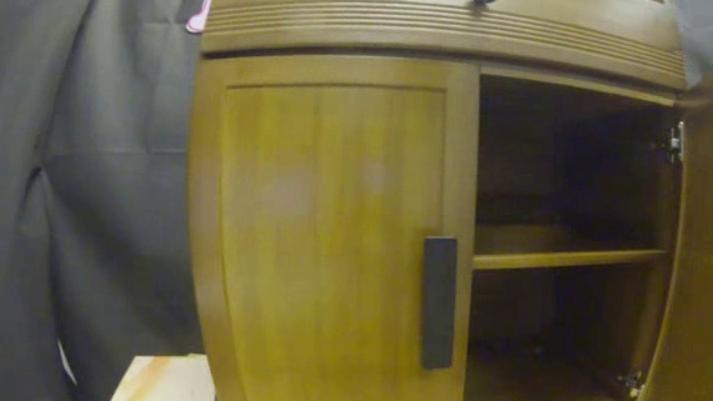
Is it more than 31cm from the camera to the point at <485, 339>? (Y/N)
Y.
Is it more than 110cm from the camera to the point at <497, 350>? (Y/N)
N.
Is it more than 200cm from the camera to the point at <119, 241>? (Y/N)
N.
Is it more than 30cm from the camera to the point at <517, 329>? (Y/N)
Y.
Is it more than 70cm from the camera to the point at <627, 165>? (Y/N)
N.
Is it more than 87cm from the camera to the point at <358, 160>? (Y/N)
N.
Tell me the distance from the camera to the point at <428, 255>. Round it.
Approx. 36cm.
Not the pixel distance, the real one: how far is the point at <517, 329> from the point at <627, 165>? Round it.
Approx. 48cm.
